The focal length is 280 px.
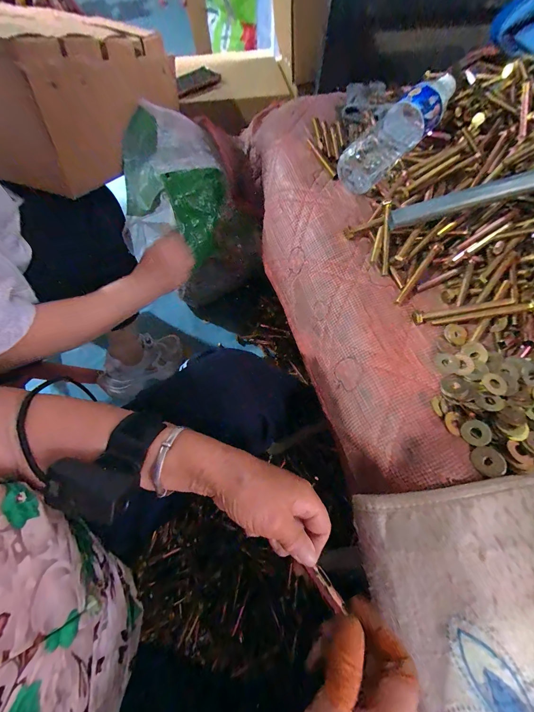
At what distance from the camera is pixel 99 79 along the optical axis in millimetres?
469

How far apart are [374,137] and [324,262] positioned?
0.695 feet

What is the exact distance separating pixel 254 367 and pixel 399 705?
0.69 metres

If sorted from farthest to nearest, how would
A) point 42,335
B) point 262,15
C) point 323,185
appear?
point 262,15 → point 323,185 → point 42,335

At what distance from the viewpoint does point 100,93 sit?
20.24 inches

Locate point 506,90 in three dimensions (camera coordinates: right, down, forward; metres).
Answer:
(0.351, -0.390, 0.409)

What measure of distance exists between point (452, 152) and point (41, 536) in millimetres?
635

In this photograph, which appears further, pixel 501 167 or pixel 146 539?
pixel 146 539

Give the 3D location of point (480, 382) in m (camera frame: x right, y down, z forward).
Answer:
(0.227, 0.028, 0.296)

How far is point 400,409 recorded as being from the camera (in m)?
0.29

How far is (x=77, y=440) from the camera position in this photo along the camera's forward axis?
238mm

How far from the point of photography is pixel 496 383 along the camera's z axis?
29.2cm

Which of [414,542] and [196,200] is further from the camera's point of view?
[196,200]

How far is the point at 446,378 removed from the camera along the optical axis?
1.004 ft

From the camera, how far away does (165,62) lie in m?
0.55

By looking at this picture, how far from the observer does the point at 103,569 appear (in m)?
0.28

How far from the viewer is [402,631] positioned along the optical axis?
23.4cm

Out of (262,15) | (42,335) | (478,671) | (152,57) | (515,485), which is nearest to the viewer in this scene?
(478,671)

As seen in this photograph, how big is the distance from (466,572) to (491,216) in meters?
0.41

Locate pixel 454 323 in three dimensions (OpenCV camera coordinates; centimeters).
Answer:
(22.4, -3.9, 33.2)

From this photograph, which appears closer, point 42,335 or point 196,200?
point 42,335

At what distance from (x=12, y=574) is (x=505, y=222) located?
0.61 m

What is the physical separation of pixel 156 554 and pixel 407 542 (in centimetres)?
51.0
